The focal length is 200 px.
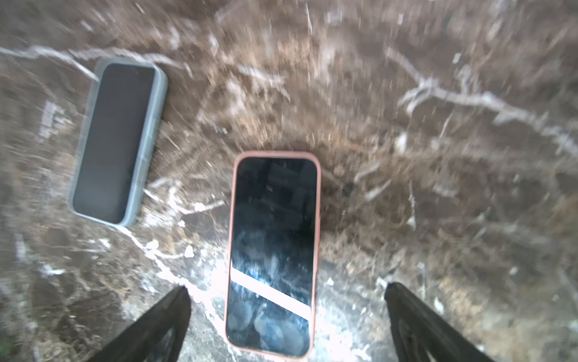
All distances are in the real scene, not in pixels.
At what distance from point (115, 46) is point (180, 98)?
10.3 cm

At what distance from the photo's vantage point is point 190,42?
205 mm

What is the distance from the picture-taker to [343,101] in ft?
0.57

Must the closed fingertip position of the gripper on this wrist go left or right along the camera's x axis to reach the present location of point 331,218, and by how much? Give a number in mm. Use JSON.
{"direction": "right", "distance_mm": 36}

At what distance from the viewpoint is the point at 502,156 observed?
0.496ft

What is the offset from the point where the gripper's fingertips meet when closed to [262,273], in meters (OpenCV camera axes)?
(-0.022, 0.021, 0.070)

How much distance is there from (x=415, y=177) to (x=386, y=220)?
39mm

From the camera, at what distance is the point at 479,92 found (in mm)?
158

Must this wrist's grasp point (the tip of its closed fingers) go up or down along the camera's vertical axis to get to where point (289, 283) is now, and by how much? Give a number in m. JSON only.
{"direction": "down", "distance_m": 0.026}

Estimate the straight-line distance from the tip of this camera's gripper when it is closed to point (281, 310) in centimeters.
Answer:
8.1

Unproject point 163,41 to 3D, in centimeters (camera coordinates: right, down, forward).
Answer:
(-13.1, -13.5, 21.1)

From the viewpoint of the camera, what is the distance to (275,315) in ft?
0.53

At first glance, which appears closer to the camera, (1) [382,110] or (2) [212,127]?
(1) [382,110]

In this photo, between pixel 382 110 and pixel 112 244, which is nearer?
pixel 382 110

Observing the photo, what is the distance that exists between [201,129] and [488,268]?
0.845 feet

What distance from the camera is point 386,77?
6.69 inches

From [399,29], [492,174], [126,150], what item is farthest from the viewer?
[126,150]

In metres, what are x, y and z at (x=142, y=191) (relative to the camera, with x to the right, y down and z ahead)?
(-0.143, 0.010, 0.197)

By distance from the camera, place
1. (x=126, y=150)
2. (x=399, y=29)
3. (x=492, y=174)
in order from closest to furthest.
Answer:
(x=492, y=174)
(x=399, y=29)
(x=126, y=150)

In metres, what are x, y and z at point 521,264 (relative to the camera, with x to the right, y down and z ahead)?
(0.167, 0.056, 0.144)

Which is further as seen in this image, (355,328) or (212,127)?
(212,127)

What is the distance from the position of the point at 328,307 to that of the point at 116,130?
251mm

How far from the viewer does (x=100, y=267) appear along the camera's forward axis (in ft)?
0.66

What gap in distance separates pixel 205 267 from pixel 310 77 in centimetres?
18.6

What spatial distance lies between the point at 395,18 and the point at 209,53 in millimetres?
173

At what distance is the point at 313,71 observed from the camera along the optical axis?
0.595ft

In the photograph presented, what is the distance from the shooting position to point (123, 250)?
198mm
